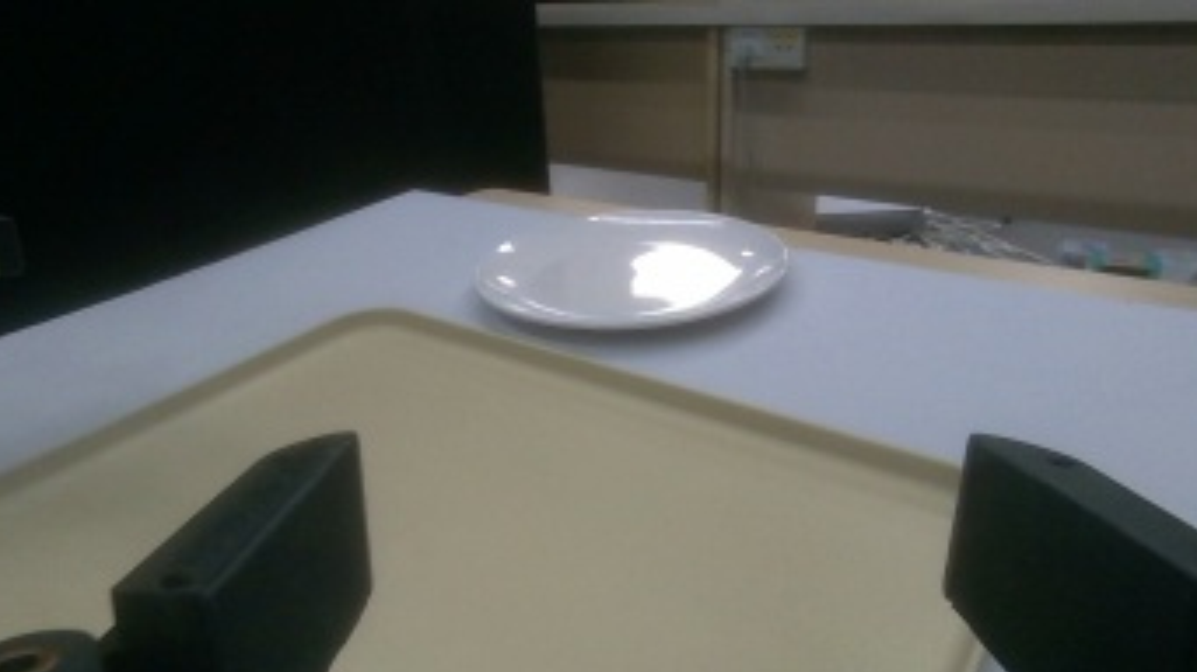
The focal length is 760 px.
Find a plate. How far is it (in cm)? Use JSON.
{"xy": [635, 271], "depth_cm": 52.8}
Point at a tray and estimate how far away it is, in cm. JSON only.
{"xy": [656, 656], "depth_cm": 24.9}
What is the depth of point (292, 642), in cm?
7.8
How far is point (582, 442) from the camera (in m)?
0.35
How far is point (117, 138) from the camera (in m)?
0.62
